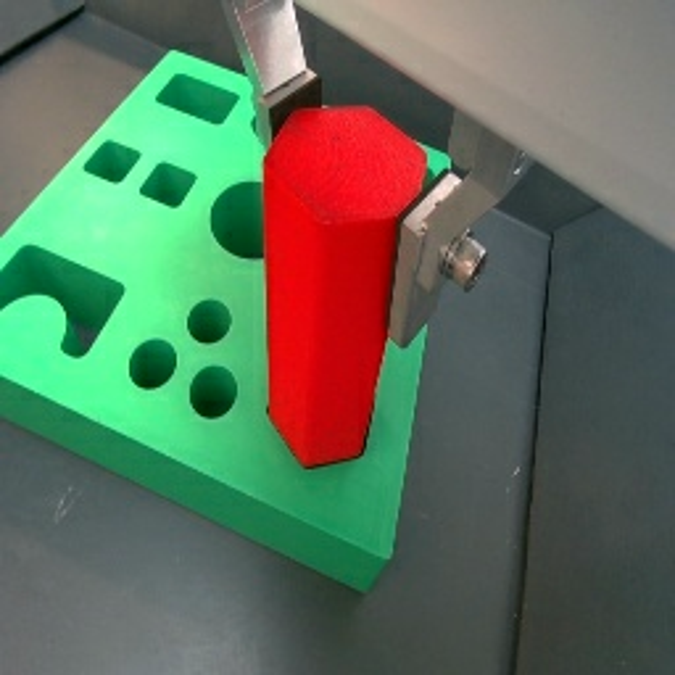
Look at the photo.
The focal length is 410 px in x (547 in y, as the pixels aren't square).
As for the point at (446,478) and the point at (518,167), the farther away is the point at (446,478).
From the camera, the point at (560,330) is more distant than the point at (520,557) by 6 cm.
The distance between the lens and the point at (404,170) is 12 cm.
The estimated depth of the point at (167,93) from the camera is 31 cm.
